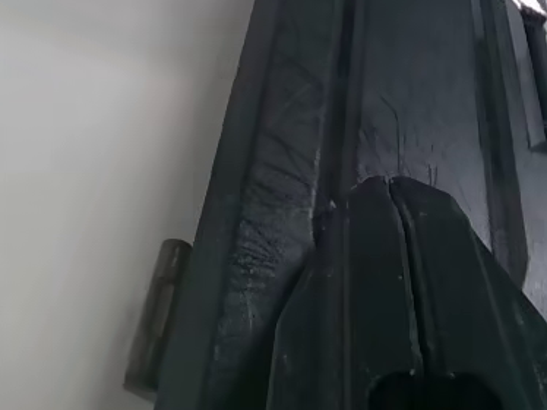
- In terms of distance from the camera, does the spot at pixel x=189, y=40 exceed the spot at pixel x=263, y=85? Return a boolean.
- True
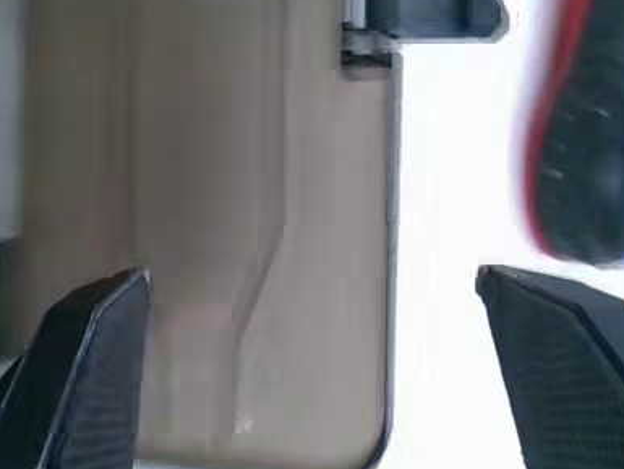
- In terms of distance from the camera, does the spot at pixel x=250, y=156 exceed the spot at pixel x=123, y=393? Return a boolean.
- True
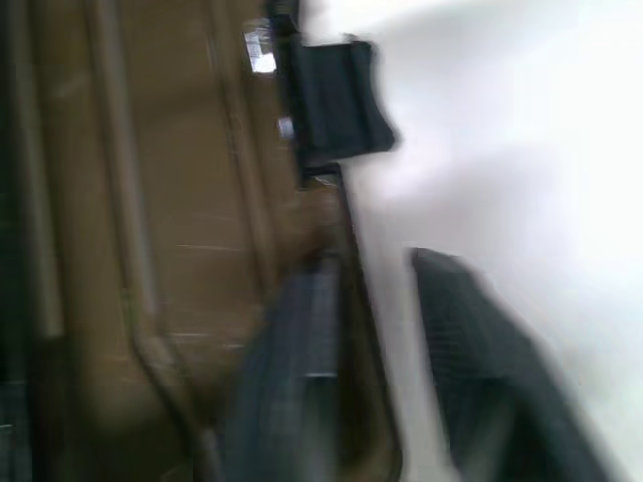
- In terms of distance from the camera, does the spot at pixel x=305, y=242 exceed the spot at pixel x=334, y=314? Return a boolean.
- True
